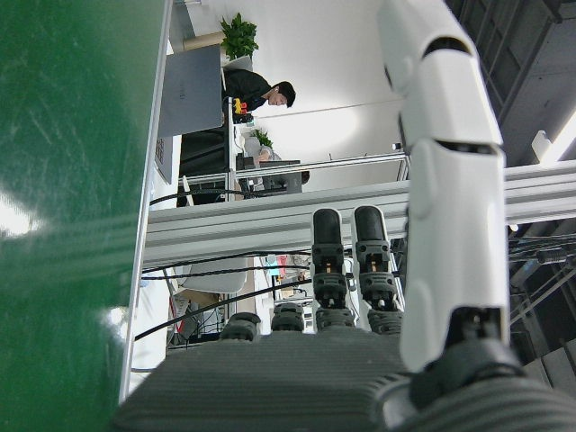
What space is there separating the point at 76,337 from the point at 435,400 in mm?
198

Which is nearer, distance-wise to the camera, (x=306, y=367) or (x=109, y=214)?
(x=306, y=367)

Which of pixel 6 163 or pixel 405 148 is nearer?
pixel 405 148

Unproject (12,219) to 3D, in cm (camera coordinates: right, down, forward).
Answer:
(-11.4, 0.0, 17.2)

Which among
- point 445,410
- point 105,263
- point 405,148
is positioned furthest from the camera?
point 105,263

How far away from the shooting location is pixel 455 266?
0.07 m

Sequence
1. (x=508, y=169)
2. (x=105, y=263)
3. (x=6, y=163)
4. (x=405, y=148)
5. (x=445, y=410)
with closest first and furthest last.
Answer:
(x=445, y=410)
(x=405, y=148)
(x=6, y=163)
(x=105, y=263)
(x=508, y=169)

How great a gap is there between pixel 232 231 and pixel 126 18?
0.23m

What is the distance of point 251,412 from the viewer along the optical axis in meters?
0.07

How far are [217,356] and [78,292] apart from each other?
0.530 feet

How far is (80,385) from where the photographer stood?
0.695 feet

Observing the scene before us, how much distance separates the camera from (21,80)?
18.6cm

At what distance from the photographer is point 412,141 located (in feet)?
0.28

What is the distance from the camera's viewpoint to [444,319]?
0.237 ft

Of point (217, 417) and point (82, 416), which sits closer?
point (217, 417)

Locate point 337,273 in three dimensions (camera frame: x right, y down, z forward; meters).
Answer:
(0.026, 0.029, 0.226)

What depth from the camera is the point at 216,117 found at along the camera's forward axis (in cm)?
109.1

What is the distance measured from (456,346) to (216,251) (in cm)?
41.9

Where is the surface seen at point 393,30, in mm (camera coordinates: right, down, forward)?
(24, -44, 97)

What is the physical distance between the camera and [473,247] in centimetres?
7.3

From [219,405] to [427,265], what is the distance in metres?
0.04

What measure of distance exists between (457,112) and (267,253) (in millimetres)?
405

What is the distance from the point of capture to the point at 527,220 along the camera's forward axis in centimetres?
47.2
